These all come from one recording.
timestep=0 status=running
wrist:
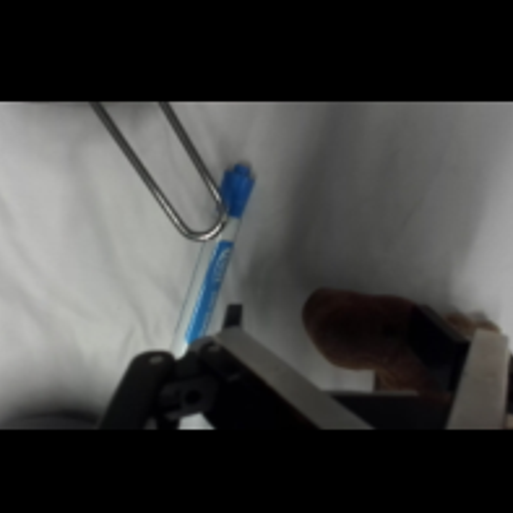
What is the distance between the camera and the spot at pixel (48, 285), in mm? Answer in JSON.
{"result_mm": 203}

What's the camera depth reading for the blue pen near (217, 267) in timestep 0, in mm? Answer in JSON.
{"result_mm": 186}

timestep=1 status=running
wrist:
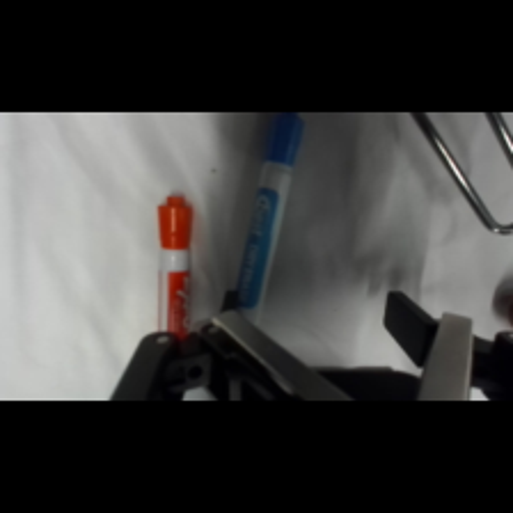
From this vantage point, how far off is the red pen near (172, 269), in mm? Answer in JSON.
{"result_mm": 156}

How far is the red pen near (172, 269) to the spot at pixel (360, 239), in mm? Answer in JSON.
{"result_mm": 113}

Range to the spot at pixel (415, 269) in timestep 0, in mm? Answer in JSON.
{"result_mm": 198}

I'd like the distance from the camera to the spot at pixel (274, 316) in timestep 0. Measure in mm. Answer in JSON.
{"result_mm": 203}

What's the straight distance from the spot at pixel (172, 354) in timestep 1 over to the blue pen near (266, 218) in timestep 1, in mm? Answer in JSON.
{"result_mm": 85}

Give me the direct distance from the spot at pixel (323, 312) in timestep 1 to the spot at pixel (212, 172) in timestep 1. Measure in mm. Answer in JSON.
{"result_mm": 110}

